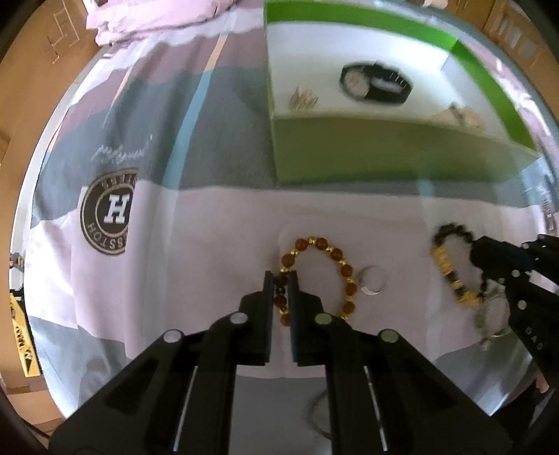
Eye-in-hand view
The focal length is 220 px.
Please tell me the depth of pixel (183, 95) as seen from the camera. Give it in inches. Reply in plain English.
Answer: I'd say 7.2 inches.
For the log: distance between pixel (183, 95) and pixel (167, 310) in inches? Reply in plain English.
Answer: Estimated: 8.0 inches.
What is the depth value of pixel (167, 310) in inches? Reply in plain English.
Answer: 5.0 inches or so.
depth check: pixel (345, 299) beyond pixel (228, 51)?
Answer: no
